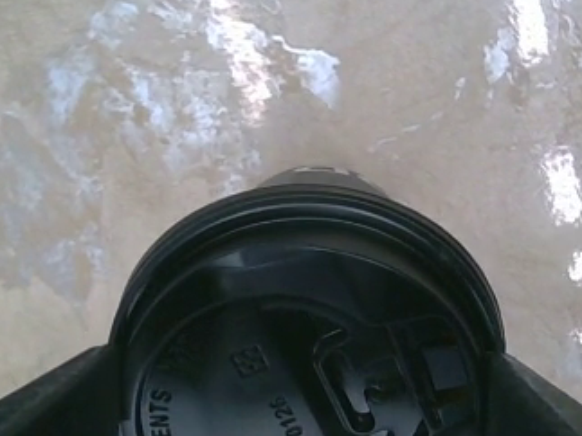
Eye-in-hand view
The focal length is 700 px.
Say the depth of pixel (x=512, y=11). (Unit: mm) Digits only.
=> 266
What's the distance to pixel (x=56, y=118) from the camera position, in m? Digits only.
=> 0.292
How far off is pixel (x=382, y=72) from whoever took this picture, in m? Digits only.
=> 0.276
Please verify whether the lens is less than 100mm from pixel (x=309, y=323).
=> Nope
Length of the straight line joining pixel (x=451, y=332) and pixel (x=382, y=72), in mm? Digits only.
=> 159
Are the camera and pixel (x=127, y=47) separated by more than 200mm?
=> Yep
